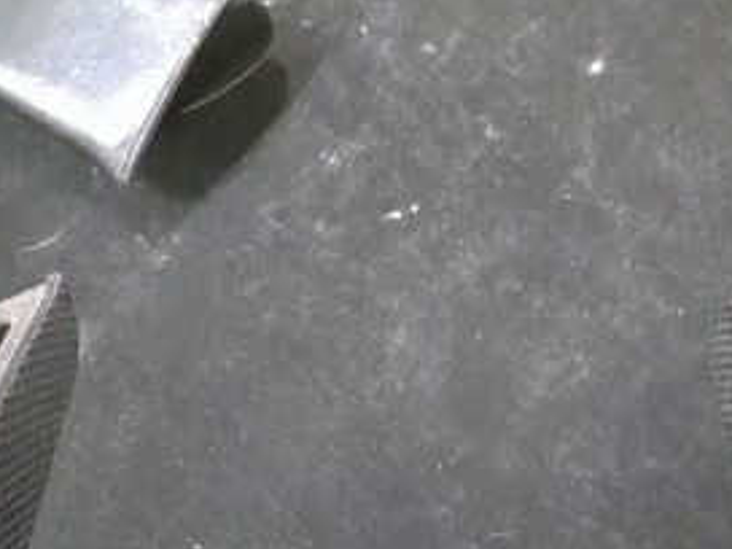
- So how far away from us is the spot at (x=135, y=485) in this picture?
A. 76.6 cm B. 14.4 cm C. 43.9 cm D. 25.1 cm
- D. 25.1 cm
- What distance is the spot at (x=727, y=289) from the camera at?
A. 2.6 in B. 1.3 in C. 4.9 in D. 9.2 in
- D. 9.2 in
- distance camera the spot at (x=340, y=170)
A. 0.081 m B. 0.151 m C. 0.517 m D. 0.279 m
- D. 0.279 m
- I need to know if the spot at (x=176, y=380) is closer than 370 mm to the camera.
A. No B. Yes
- B. Yes
